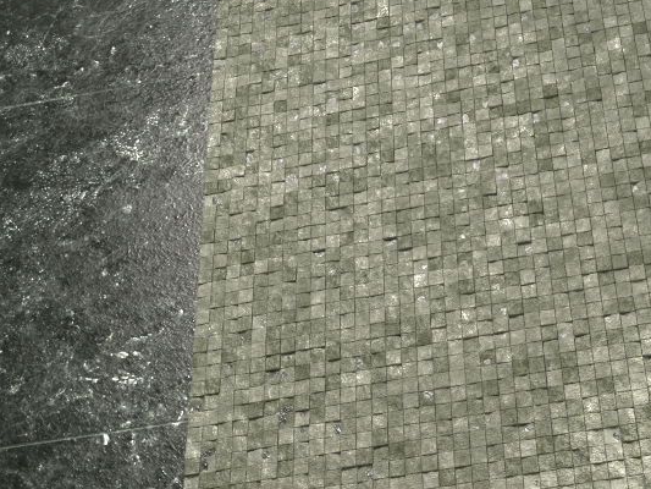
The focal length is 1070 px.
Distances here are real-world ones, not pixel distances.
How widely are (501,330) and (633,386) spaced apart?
19cm

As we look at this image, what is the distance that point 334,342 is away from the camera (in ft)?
4.73

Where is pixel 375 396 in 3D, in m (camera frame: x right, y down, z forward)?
(0.07, 0.19, 1.39)

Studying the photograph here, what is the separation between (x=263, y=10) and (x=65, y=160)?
379 mm

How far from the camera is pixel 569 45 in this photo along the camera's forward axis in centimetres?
152

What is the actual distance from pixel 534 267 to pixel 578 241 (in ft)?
0.22

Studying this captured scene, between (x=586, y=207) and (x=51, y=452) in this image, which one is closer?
(x=586, y=207)

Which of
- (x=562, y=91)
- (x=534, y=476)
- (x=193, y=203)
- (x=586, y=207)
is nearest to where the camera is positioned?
(x=534, y=476)

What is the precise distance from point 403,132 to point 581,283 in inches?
14.3

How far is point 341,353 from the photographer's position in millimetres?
1430

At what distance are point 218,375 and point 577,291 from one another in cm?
49

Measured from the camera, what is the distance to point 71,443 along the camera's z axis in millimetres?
1512

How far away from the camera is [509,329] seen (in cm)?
136

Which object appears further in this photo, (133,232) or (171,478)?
(133,232)

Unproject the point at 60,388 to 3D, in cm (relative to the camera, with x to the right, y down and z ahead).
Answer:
(-35, 19, 156)

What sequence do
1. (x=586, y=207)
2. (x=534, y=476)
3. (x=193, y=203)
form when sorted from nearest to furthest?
(x=534, y=476), (x=586, y=207), (x=193, y=203)

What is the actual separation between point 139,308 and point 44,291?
0.16m

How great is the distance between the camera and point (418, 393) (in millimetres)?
1368

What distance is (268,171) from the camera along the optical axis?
1.60 meters

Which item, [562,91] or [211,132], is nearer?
[562,91]

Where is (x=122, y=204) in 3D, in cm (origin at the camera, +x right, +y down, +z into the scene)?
(-29, -6, 167)

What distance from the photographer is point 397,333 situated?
4.64 ft

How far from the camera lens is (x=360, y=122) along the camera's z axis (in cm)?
159
